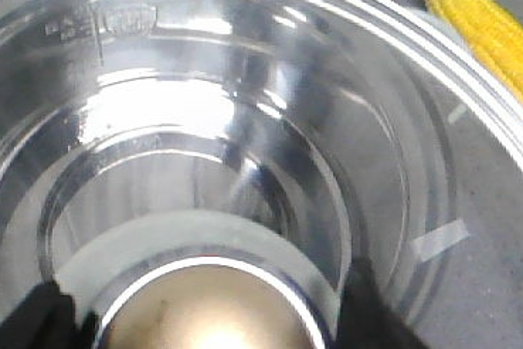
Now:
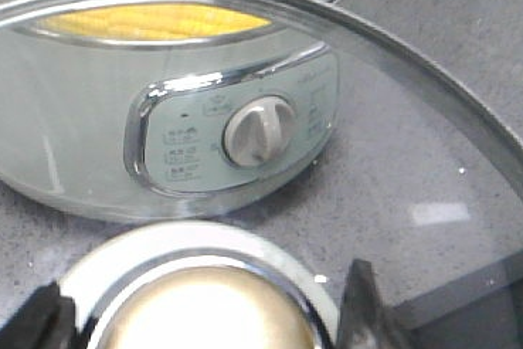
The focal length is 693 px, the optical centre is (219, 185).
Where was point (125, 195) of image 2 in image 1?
out of view
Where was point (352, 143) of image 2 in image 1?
hidden
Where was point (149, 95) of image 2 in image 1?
out of view
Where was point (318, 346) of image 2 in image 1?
moved
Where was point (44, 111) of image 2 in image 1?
out of view
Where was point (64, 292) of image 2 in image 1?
on the gripper
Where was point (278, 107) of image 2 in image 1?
out of view
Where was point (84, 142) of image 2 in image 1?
out of view
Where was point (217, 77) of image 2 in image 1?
out of view
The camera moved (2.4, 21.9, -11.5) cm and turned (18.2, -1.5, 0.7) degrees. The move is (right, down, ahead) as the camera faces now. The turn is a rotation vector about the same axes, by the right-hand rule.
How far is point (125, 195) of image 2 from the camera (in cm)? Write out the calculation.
Same point in image 1: out of view, so can't triangulate
Depth ≈ 35.8 cm
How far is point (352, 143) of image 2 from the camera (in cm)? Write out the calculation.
Same point in image 1: hidden, so can't triangulate
Depth ≈ 46.8 cm
